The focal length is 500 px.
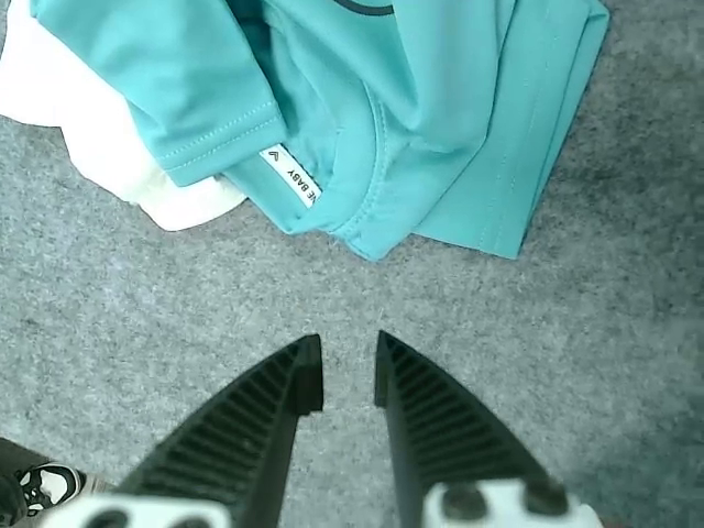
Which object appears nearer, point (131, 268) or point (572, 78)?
point (572, 78)

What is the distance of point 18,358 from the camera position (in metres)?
0.28

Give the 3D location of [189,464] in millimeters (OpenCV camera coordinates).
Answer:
(-28, 34, 86)

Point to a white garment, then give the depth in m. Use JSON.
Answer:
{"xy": [66, 122], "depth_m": 0.218}

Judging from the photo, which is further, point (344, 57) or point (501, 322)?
point (501, 322)

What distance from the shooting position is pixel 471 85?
0.660 feet

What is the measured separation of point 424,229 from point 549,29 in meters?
0.10

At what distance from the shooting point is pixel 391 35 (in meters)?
0.19

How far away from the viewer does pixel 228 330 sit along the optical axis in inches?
10.28

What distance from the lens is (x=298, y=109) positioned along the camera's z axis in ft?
0.72

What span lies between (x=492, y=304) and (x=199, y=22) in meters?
0.17

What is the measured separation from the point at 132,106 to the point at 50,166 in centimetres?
8.7

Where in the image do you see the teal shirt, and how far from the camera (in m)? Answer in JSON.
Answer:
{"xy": [440, 132], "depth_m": 0.205}

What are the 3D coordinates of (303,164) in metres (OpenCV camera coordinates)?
(-0.023, -0.048, 0.234)

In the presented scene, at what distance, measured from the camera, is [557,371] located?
0.23 m

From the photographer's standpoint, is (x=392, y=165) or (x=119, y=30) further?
(x=392, y=165)

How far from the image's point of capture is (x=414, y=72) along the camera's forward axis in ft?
0.62

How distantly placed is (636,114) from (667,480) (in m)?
0.17

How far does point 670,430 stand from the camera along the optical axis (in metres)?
0.23
